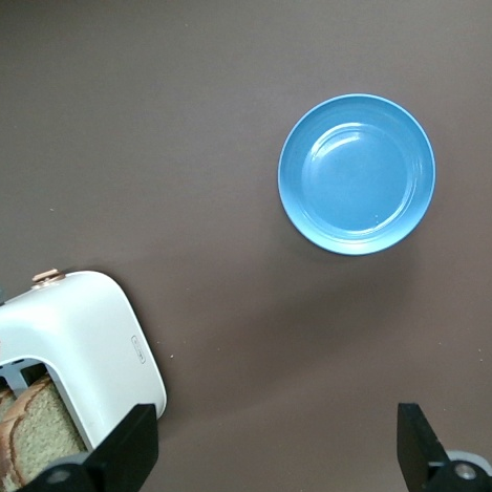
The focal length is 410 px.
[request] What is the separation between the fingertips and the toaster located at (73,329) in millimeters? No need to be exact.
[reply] Approx. 331 millimeters
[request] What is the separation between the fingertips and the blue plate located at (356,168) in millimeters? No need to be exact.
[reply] Approx. 408 millimeters
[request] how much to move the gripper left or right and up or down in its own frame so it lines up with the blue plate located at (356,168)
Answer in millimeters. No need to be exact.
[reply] Right: 76 millimeters and up: 143 millimeters
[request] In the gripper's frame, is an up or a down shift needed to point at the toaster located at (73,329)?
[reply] Down
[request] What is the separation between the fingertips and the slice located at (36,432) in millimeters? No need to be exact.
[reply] Approx. 326 millimeters
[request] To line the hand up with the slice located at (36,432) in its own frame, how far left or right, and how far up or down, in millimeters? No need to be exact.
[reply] Left: 235 millimeters and down: 116 millimeters
